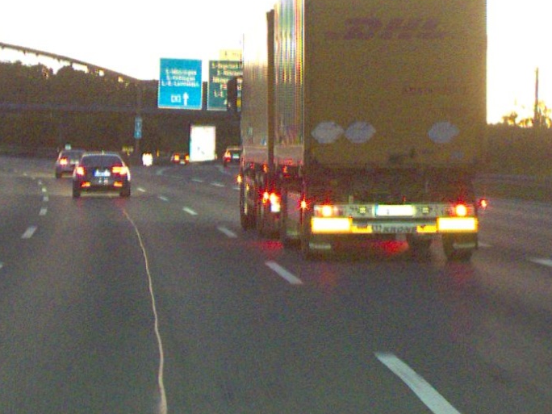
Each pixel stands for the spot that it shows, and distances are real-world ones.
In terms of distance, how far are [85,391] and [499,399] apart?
2.66 metres

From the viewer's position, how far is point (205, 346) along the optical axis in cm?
2150

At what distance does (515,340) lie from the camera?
2204 cm

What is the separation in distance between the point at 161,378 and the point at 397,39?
1939 cm

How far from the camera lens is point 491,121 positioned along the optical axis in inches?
1470

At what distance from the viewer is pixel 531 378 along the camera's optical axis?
18338 mm

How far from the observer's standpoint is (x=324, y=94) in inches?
1531

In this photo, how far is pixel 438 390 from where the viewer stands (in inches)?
688

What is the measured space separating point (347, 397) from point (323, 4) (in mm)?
22709

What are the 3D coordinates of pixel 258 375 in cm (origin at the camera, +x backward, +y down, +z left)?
(-1866, 113, 12)

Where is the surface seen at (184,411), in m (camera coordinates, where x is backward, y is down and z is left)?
(-16.22, 1.19, 0.54)

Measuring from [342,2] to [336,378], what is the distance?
1927 centimetres

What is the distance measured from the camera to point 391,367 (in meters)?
19.1

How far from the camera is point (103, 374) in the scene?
18723 mm

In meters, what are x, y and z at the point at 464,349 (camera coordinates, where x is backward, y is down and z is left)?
(-20.83, 1.07, -1.42)

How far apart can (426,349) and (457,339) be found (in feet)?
4.46

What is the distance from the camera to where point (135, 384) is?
59.0 ft

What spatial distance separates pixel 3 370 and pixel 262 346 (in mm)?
2979
